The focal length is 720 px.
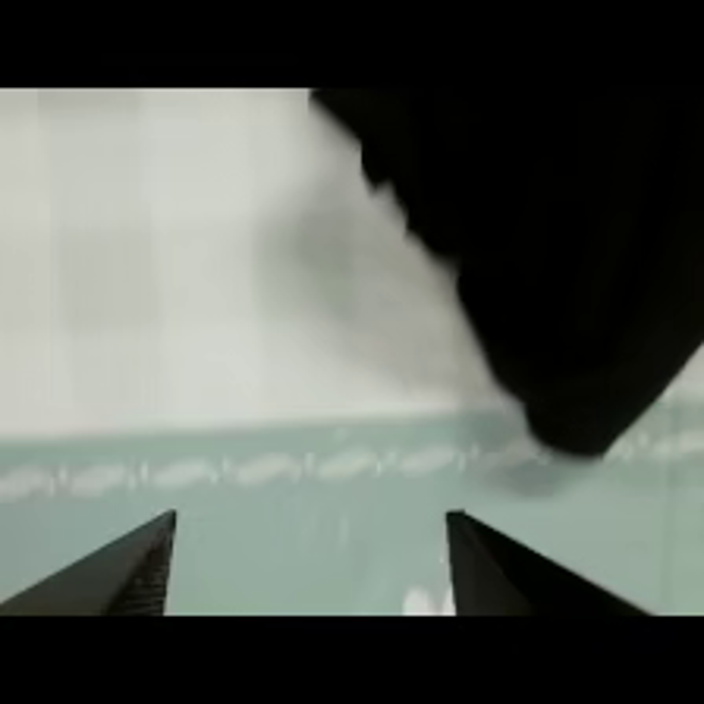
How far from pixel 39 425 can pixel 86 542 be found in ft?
0.185

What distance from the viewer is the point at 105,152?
0.292 m

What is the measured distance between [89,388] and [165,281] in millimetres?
57

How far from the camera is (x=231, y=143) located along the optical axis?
29.1 cm

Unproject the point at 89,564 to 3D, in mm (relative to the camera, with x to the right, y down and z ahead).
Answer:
(-46, 37, 155)

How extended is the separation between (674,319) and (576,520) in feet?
0.315

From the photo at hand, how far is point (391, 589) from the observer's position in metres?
0.328

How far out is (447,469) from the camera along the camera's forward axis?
1.045 ft

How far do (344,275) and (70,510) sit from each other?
6.25 inches

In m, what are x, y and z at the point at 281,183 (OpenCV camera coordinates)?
(-0.010, -0.085, 0.293)

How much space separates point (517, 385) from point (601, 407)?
3.8 cm

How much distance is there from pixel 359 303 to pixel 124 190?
0.352ft

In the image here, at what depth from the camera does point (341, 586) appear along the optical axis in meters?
0.327

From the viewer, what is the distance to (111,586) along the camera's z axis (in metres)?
0.145

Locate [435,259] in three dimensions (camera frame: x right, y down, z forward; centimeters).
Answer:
(5.4, -5.5, 30.0)

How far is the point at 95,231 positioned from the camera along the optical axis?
0.297 metres

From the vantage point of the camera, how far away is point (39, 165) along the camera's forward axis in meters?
0.292

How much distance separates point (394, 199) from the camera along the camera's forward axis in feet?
0.969
